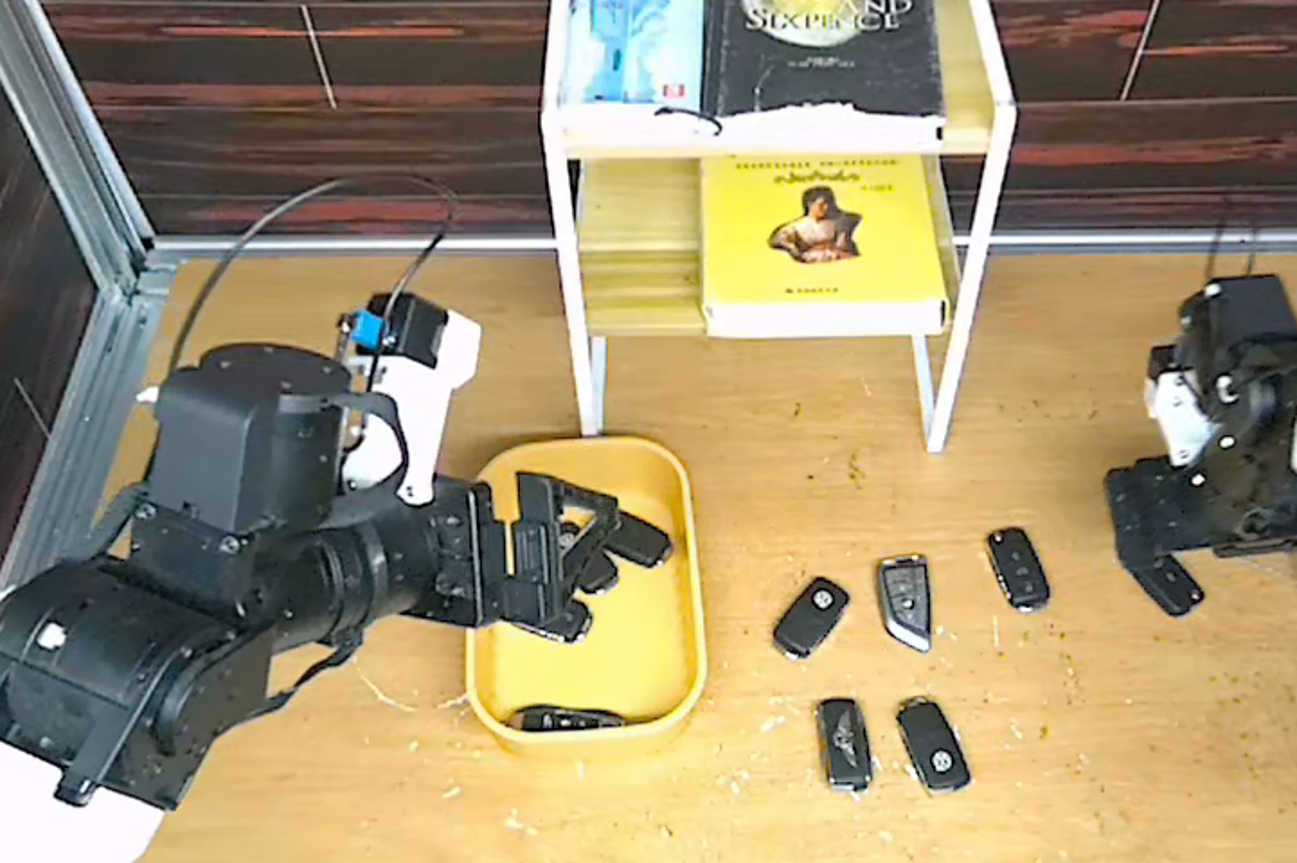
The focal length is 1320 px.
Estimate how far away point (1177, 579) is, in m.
0.99
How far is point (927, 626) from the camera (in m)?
0.98
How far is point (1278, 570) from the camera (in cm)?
102.0
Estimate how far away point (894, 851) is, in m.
0.89
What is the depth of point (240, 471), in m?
0.47
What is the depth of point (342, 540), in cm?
54.9
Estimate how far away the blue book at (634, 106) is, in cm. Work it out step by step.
Edges: (569, 103), (698, 110)
True size ≈ 8.3 cm
Size in pixels = √((698 - 569)² + (110 - 103)²) = 129 px
Distance from the camera = focal length · true size / size in pixels = 1320 · 8.3 / 129 = 84.9 cm
